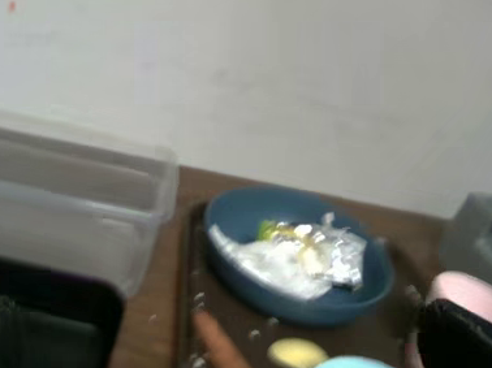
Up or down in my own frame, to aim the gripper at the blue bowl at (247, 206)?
Shift down.
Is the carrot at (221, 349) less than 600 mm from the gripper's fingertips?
yes
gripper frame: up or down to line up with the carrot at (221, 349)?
Move down.
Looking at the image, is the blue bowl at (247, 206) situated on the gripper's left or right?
Right for the blue bowl at (247, 206).
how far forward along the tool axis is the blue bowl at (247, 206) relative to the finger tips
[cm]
Approximately 36.9 cm.
